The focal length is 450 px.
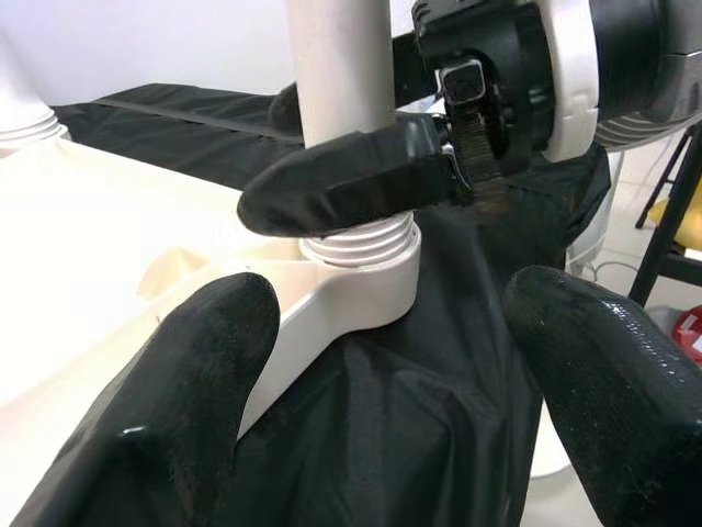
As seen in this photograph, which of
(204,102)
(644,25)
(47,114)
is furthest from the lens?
(204,102)

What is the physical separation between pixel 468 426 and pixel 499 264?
0.095 meters

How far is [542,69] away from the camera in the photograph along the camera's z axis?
113mm

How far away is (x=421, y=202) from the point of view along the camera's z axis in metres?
0.123

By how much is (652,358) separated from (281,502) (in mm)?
112

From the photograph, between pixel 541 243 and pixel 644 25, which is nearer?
pixel 644 25

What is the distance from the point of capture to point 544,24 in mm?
111

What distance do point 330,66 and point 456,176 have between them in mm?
52

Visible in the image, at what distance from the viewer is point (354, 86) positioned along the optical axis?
5.34 inches

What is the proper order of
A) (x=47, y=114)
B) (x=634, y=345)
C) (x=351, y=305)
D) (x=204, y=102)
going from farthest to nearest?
(x=204, y=102), (x=47, y=114), (x=351, y=305), (x=634, y=345)

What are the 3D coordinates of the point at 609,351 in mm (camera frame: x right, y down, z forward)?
(38, 14, 66)

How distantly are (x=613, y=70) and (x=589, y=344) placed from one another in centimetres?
8.3

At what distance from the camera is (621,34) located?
11.2 cm

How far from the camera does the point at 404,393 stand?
16.0 centimetres

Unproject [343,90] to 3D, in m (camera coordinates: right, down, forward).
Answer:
(-0.004, -0.053, 0.136)

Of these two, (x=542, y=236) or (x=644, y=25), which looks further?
(x=542, y=236)

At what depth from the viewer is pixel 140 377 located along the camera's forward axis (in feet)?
0.199

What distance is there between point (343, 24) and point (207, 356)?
105mm

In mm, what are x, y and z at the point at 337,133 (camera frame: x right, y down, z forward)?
(-6, -42, 144)

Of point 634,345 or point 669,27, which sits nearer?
point 634,345

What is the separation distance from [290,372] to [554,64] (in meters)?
0.128

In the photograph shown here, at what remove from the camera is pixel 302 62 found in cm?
14.0

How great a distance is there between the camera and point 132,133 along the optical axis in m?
0.382
